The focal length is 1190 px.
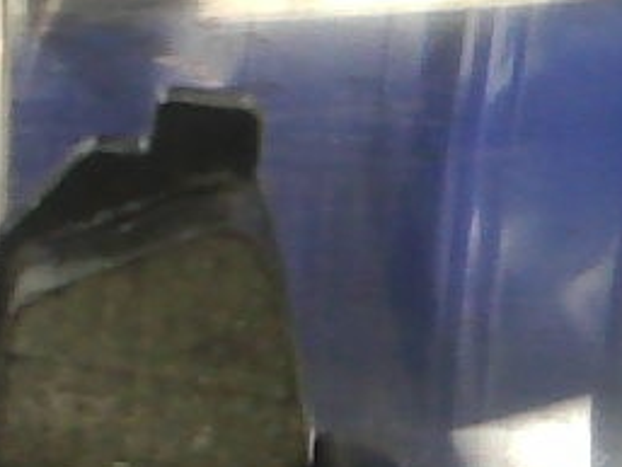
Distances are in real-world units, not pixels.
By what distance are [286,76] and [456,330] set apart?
0.528ft

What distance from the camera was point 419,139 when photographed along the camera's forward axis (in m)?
0.54

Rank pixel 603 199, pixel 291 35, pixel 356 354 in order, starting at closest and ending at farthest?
pixel 356 354 → pixel 603 199 → pixel 291 35

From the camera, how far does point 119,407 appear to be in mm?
106

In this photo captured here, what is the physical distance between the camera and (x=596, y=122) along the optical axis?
0.57 meters

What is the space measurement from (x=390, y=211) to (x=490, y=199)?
0.04 m

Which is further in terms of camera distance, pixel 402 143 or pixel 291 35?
pixel 291 35

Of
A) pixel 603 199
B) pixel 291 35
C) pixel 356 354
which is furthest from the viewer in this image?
pixel 291 35

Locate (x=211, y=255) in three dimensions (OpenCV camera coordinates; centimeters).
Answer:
(-0.9, 0.2, 11.0)

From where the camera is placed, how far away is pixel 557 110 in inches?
22.52

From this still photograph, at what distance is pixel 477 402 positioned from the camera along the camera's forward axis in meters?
0.43

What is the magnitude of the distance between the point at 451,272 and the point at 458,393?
0.203 ft

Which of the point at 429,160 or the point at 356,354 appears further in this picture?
the point at 429,160

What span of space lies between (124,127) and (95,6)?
9.3 cm

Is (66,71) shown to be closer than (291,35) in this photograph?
Yes

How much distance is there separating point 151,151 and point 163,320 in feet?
0.06

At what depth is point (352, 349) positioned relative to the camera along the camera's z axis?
43.6 cm

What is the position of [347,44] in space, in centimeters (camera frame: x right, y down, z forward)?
(1.7, -9.1, 58.1)

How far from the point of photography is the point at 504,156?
1.769ft

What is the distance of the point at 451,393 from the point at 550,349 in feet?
0.15

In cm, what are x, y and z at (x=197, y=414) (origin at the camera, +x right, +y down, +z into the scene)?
(-1.0, 1.6, 10.7)

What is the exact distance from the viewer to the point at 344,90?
554mm

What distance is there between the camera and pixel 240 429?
0.355 feet
